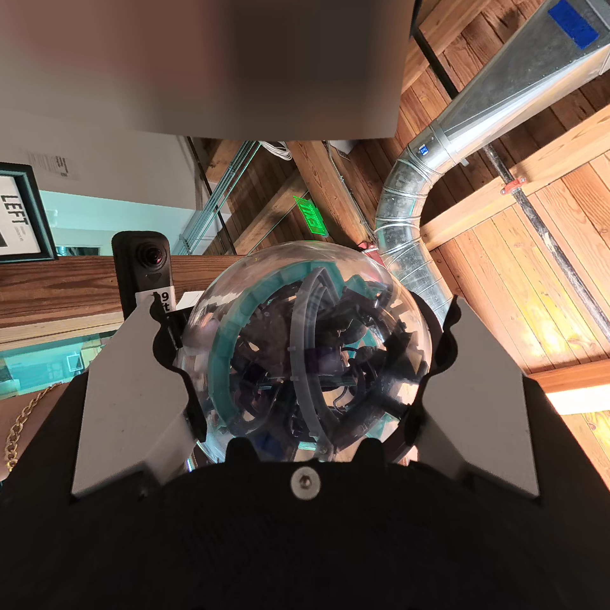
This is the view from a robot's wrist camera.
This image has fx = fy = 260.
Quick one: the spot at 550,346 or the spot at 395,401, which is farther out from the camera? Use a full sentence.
Between the spot at 395,401 and the spot at 550,346, the one lying at greater depth is the spot at 550,346.
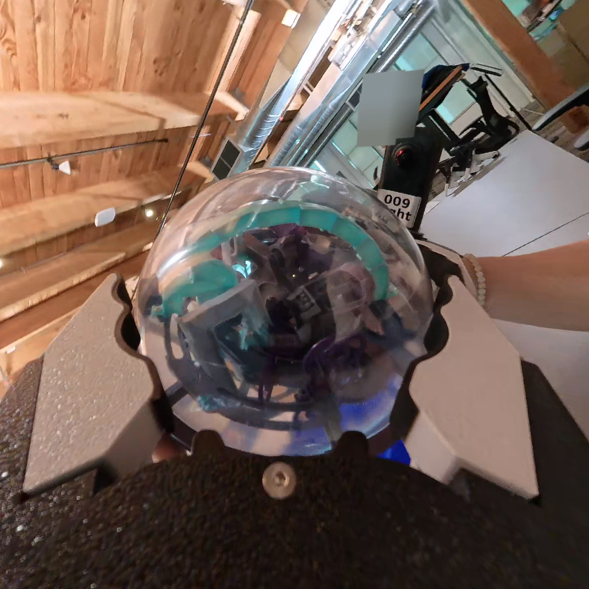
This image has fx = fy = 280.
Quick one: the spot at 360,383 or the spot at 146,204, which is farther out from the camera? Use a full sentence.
Between the spot at 146,204 and the spot at 360,383, the one lying at greater depth is the spot at 146,204.
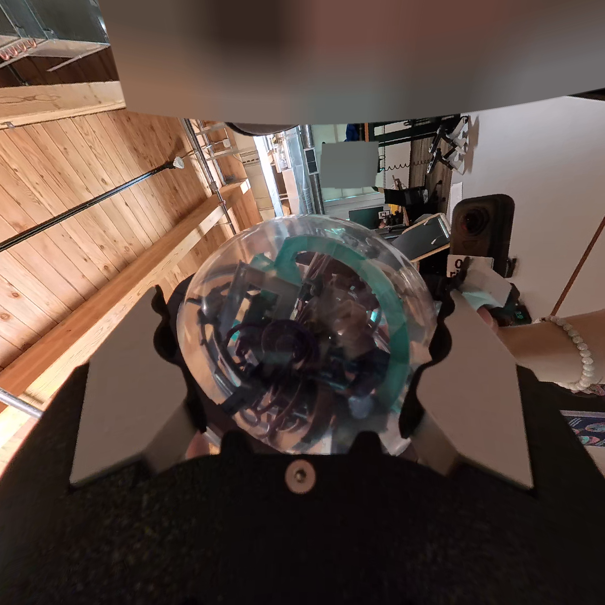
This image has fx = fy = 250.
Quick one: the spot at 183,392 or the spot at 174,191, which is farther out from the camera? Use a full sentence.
Between the spot at 174,191 and the spot at 183,392, the one lying at greater depth is the spot at 174,191.
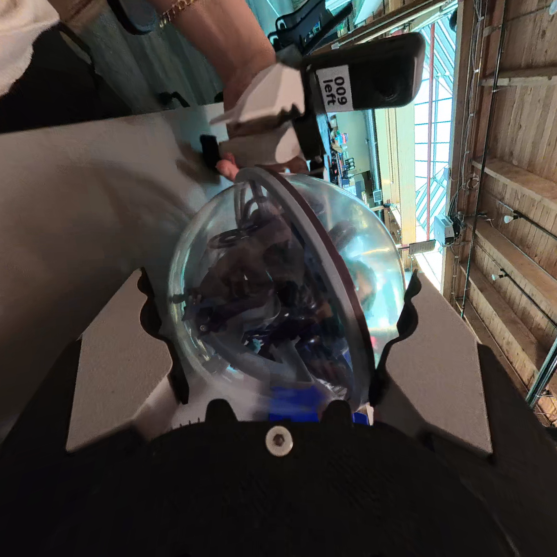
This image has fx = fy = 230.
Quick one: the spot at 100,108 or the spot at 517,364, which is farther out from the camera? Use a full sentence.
Between the spot at 517,364 and the spot at 100,108, the one lying at greater depth is the spot at 517,364.
